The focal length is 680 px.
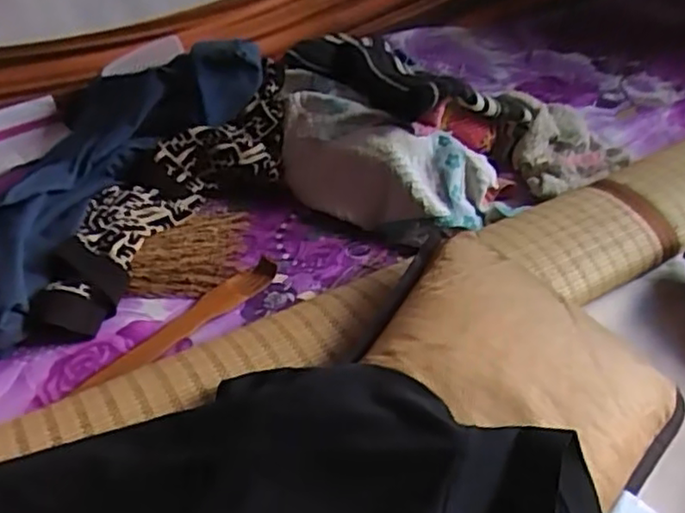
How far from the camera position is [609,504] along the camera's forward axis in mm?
499

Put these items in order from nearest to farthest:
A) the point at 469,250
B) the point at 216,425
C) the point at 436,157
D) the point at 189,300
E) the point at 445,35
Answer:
1. the point at 216,425
2. the point at 469,250
3. the point at 189,300
4. the point at 436,157
5. the point at 445,35

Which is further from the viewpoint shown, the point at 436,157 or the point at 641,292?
the point at 436,157

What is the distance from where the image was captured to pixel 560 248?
28.00 inches

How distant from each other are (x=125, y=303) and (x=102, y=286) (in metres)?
0.04

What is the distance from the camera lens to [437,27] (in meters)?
1.29

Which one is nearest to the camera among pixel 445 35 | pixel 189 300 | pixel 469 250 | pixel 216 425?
pixel 216 425

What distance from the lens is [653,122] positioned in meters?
1.05

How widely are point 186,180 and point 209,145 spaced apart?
2.10 inches

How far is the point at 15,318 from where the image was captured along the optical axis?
0.64 meters

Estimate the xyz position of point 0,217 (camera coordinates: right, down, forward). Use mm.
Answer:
(-362, -42, 722)

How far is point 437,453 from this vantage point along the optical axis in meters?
0.43

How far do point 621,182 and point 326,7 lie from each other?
0.60 m

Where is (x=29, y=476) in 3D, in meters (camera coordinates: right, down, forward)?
(-0.211, 0.149, 0.460)

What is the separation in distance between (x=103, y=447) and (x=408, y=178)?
0.46m

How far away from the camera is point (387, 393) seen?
47.6cm

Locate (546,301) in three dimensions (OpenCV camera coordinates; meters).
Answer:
(0.175, 0.039, 0.586)

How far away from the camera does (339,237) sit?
819 mm

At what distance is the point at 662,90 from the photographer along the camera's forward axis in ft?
3.75

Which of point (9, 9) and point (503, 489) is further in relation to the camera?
point (9, 9)

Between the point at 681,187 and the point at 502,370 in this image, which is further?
the point at 681,187

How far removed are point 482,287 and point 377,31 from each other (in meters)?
0.80

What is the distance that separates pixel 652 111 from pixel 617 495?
0.76 m
